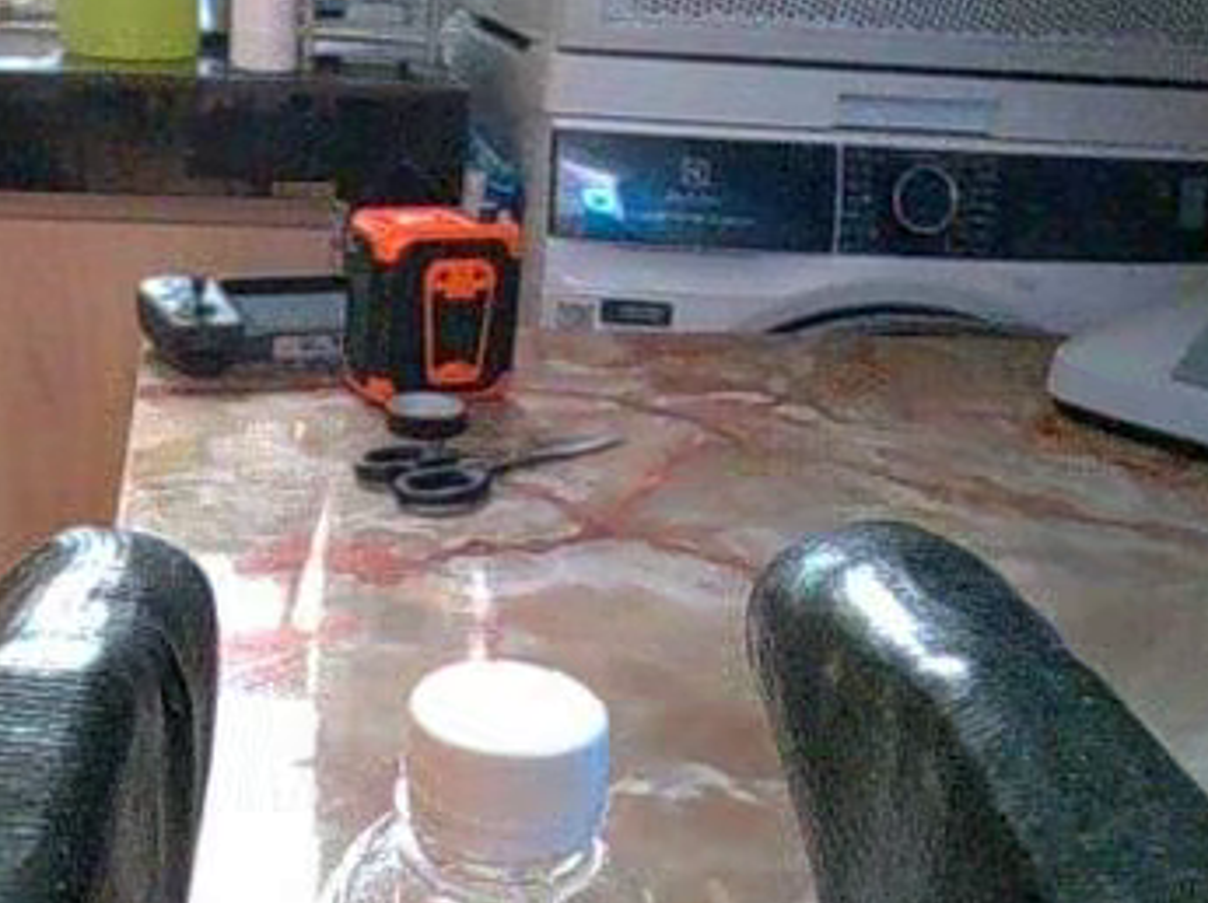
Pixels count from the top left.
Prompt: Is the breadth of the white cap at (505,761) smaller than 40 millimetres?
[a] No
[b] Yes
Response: b

